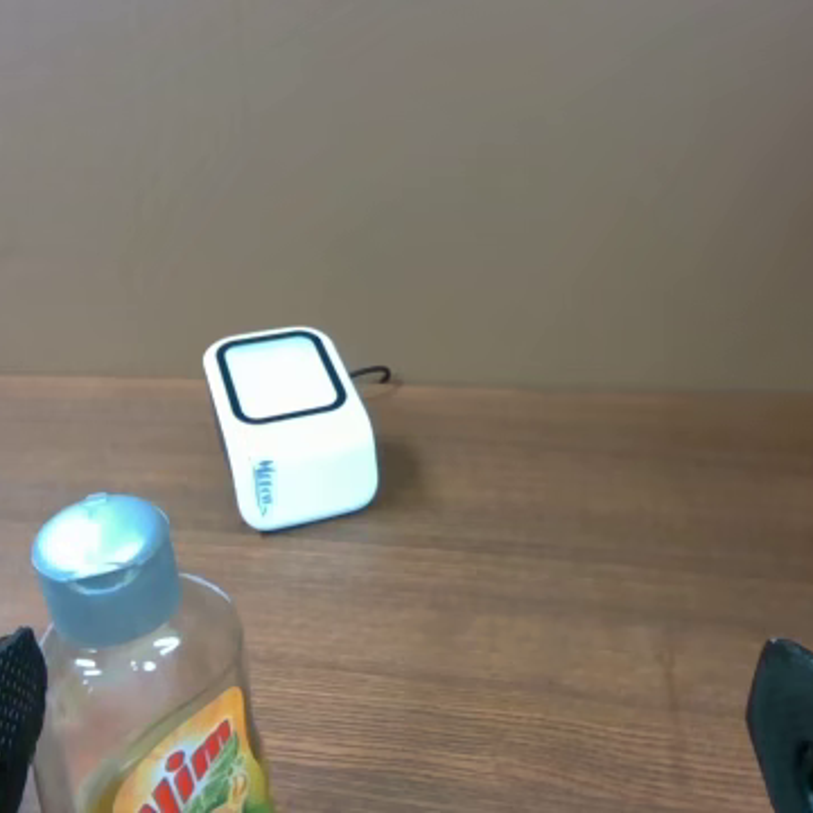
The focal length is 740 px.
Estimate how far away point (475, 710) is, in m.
0.32
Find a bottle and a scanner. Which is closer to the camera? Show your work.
Bottle: pixel (145, 676), depth ≈ 17.8 cm
Scanner: pixel (285, 425), depth ≈ 44.9 cm
Depths: 17.8 < 44.9
Answer: bottle
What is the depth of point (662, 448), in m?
0.53
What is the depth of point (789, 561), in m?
0.41
